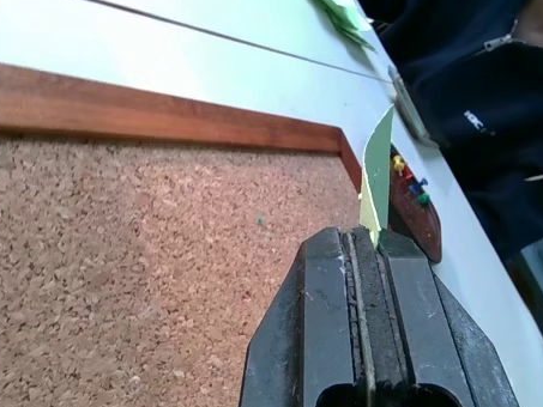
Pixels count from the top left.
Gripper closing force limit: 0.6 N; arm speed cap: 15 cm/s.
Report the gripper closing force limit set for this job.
0.6 N
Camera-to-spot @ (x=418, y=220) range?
~317 mm
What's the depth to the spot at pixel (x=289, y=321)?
~69 mm
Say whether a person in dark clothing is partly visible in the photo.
Yes, at the right.
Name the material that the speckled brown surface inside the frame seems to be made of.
Cork.
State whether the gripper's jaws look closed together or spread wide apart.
Closed together.
